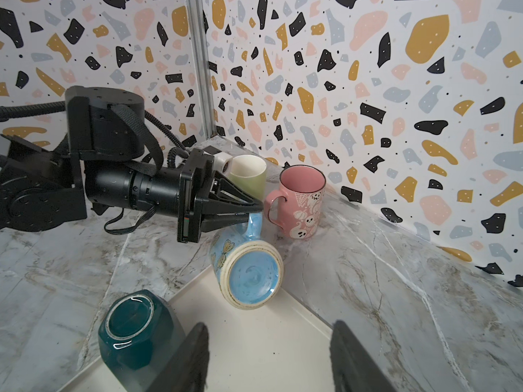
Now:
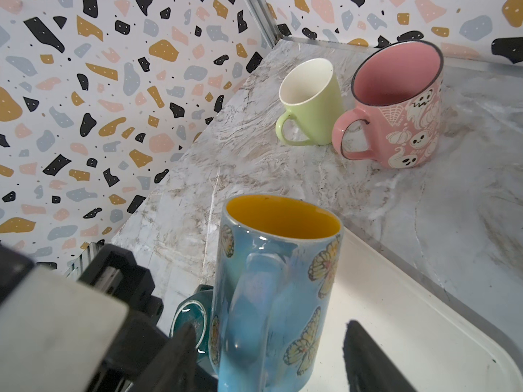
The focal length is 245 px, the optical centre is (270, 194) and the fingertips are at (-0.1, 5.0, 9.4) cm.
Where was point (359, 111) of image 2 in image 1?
[283, 191]
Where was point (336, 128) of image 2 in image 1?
[266, 199]
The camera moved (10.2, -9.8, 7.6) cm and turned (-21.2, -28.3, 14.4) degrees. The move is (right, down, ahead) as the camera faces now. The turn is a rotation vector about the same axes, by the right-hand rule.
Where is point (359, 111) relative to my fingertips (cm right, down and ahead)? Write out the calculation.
Match in image 1: (283, 191)
Lens distortion: small
Corrected for the turn = (283, 191) rotated by (21.2, 28.3, -14.4) degrees = (412, 63)
Shift in x = 412 - 359 = 53 px
Pixels from centre = 412 - 270 = 142 px
Depth = (focal length * move right - pixels from centre * move ahead) / shift = (245 * 10.2 - 142 * 7.6) / 53 = (2499 - 1079.2) / 53 = 1419.8 / 53 = 26.8 cm
Right of the camera ≈ 9.8 cm
Down from the camera ≈ -8.6 cm
Offset = (right, down, depth) - fingertips = (9.8, -8.6, 26.8) - (-0.1, 5.0, 9.4) = (9.9, -13.6, 17.4) cm
Between the fingers? no
